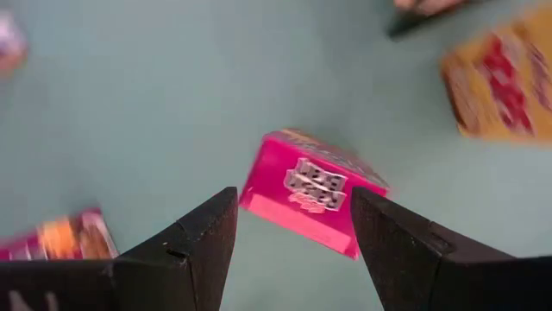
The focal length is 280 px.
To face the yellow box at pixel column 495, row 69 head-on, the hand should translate 4.9 inches to the right and 1.8 inches up.
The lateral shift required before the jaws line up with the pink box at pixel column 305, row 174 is 0.2 inches to the right.
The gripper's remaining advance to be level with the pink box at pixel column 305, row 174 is 1.4 inches.
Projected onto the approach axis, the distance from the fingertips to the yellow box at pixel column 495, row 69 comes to 3.2 inches.
